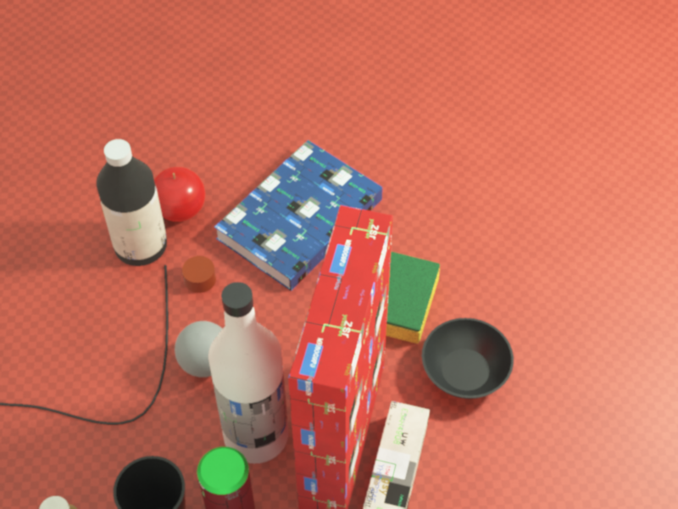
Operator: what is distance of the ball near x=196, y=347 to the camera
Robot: approximately 137 cm
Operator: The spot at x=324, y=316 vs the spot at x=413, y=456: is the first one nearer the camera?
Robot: yes
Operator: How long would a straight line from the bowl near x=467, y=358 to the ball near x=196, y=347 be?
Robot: approximately 33 cm
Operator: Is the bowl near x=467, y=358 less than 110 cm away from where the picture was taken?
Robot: no
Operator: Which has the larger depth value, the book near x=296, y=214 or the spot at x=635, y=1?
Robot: the spot at x=635, y=1
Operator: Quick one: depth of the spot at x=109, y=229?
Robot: approximately 147 cm
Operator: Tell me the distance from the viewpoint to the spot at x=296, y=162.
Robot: approximately 157 cm
